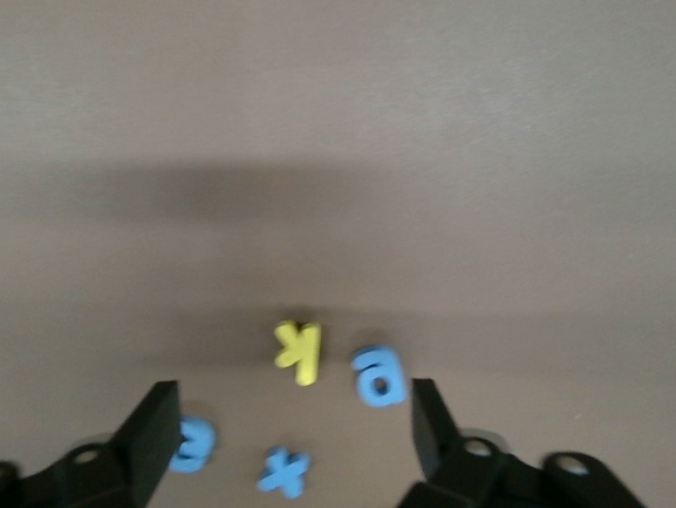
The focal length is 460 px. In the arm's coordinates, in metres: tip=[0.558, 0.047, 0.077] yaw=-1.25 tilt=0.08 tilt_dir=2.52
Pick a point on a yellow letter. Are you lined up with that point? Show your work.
Yellow letter: at (300, 350)
Going straight down, the gripper lands at: (313, 313)
Gap right in the image ≈ -0.007 m
Gap up in the image ≈ -0.018 m
Image right, in the arm's axes = (cos(yaw), sin(yaw)) = (cos(-1.25), sin(-1.25)) = (0.315, -0.949)
Image up, in the arm's axes = (-sin(yaw), cos(yaw)) = (0.949, 0.315)
Move = gap right · image right + gap up · image up = -0.007 · (0.315, -0.949) + (-0.018) · (0.949, 0.315) = (-0.019, 0.001) m
Target = tip + move = (0.558, 0.047) + (-0.019, 0.001) = (0.539, 0.048) m
Length of the move = √((-0.019)² + 0.001²) = 0.019 m
Lined up (within 0.02 m)? 0.019 < 0.02, so yes
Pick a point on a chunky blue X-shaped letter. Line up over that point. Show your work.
Chunky blue X-shaped letter: at (284, 472)
Going straight down, the gripper lands at: (313, 313)
Gap right in the image ≈ -0.018 m
Gap up in the image ≈ -0.093 m
Image right, in the arm's axes = (cos(yaw), sin(yaw)) = (cos(-1.25), sin(-1.25)) = (0.315, -0.949)
Image up, in the arm's axes = (-sin(yaw), cos(yaw)) = (0.949, 0.315)
Move = gap right · image right + gap up · image up = -0.018 · (0.315, -0.949) + (-0.093) · (0.949, 0.315) = (-0.094, -0.012) m
Target = tip + move = (0.558, 0.047) + (-0.094, -0.012) = (0.464, 0.035) m
Length of the move = √((-0.094)² + (-0.012)²) = 0.095 m
Lined up already (within 0.02 m)? 0.095 ≥ 0.02, so no
